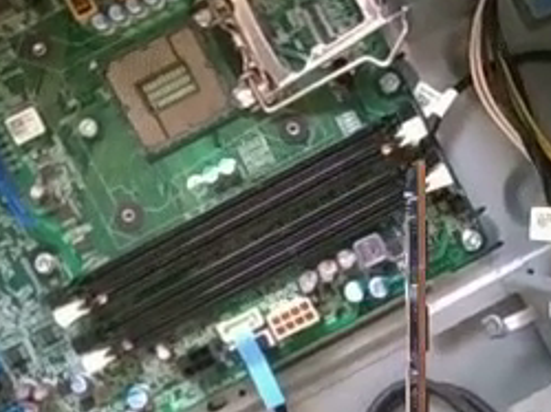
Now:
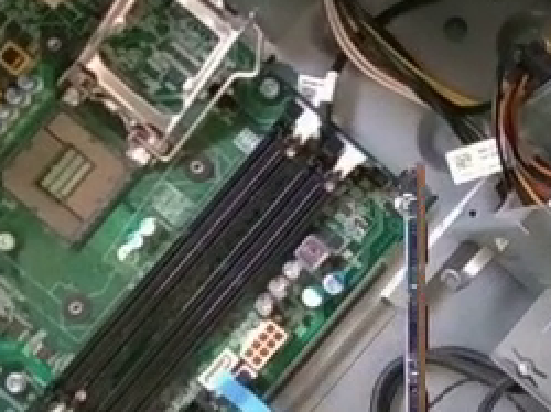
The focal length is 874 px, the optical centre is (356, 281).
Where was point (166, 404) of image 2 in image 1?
[178, 338]
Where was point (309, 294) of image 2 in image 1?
[353, 287]
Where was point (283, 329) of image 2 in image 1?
[315, 310]
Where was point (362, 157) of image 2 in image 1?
[450, 180]
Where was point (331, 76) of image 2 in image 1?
[450, 93]
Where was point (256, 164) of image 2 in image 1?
[350, 148]
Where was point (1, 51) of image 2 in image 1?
out of view
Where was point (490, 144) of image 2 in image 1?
out of view
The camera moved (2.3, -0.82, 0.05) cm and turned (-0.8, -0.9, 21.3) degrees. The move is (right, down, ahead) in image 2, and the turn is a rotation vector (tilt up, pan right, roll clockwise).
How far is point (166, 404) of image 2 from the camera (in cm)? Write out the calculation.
In image 1: (178, 338)
Lens distortion: small
Corrected for the turn = (178, 338) rotated by (0.8, 0.9, -21.3) degrees = (223, 384)
Disparity in x = 223 − 166 = 57 px
Pixels from centre = 223 − 356 = -133 px
Depth = (focal length × move right − pixels from centre × move ahead) ÷ disparity = (874 × 2.3 − (-133) × 0.05) ÷ 57 = (2010.2 − (-6.65)) ÷ 57 = 2016.85 ÷ 57 = 35.4 cm
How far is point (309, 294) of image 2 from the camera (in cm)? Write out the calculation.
In image 1: (353, 287)
Lens distortion: small
Corrected for the turn = (353, 287) rotated by (0.8, 0.9, -21.3) degrees = (367, 273)
Disparity in x = 367 − 309 = 58 px
Pixels from centre = 367 − 356 = 11 px
Depth = (focal length × move right − pixels from centre × move ahead) ÷ disparity = (874 × 2.3 − 11 × 0.05) ÷ 58 = (2010.2 − 0.55) ÷ 58 = 2009.65 ÷ 58 = 34.6 cm
